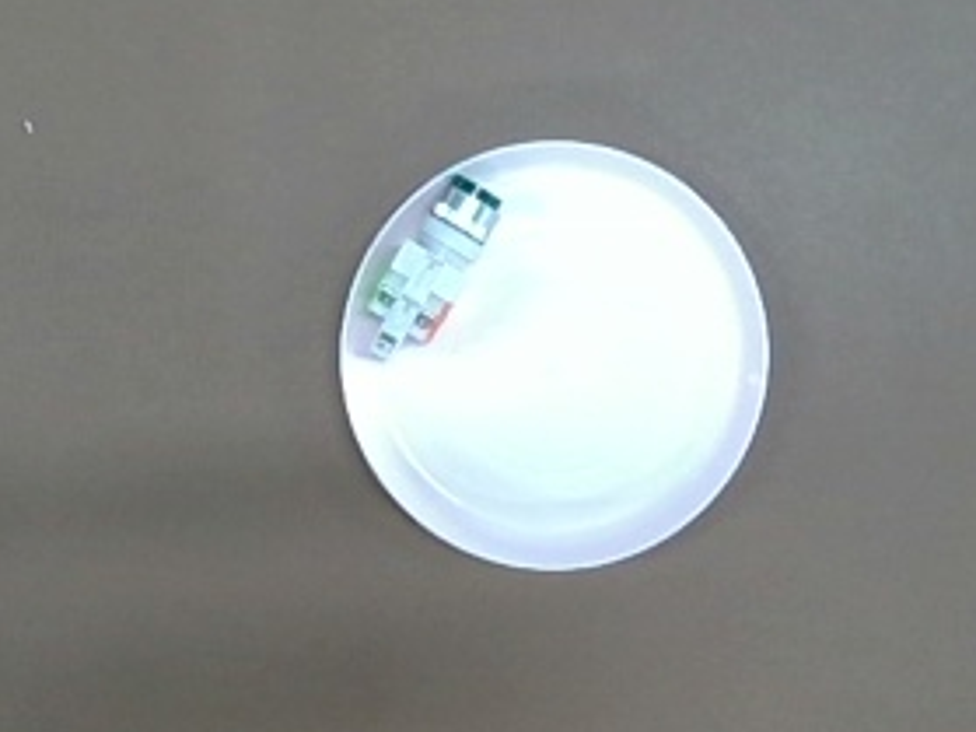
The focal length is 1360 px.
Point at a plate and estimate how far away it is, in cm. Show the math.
Position in the image: (578, 408)
Edge pixels: (404, 505), (706, 203)
Size in the image = sqrt((706 - 404)^2 + (505 - 203)^2) = 427 px
Real size ≈ 18.4 cm
Depth = focal length * real size / size in the image = 1360 * 18.4 / 427 = 58.6 cm
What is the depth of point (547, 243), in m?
0.592
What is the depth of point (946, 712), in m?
0.615
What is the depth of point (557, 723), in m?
0.622
